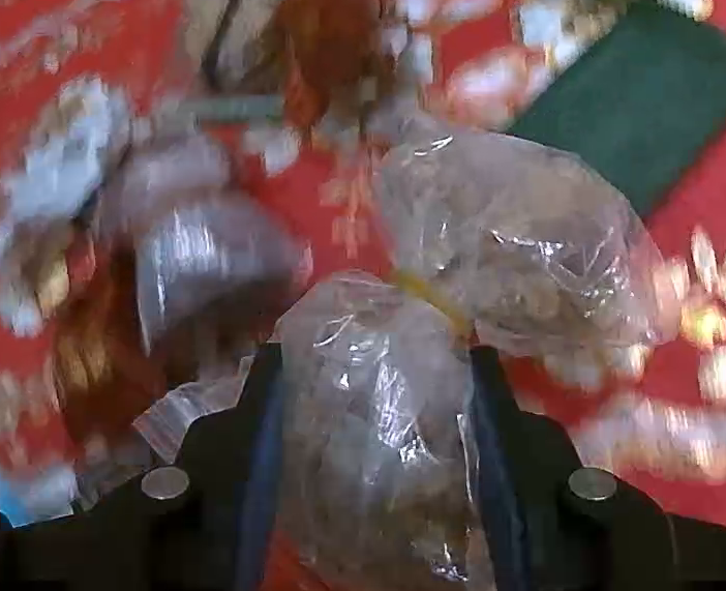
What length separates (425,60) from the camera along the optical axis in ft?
0.650

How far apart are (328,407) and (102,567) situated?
0.186ft

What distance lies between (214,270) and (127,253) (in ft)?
0.143

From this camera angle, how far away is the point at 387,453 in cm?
11.0

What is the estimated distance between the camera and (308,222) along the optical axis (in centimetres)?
20.0

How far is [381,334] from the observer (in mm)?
115

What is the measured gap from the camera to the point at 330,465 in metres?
0.114

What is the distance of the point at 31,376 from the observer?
23.9 centimetres

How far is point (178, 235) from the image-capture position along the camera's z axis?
0.573ft

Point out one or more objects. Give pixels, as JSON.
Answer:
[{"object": "clear plastic bag", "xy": [392, 426]}]

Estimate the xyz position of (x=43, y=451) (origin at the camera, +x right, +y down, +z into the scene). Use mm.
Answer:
(-125, 65, 224)

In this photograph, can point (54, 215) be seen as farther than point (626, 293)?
Yes

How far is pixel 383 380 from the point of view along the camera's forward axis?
112mm

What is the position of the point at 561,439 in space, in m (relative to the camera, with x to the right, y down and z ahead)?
(0.029, 0.022, 0.090)

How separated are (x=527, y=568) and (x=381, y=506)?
0.042 m

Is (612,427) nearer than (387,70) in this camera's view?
Yes

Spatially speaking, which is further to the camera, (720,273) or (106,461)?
(106,461)

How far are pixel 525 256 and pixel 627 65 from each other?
8.5 cm
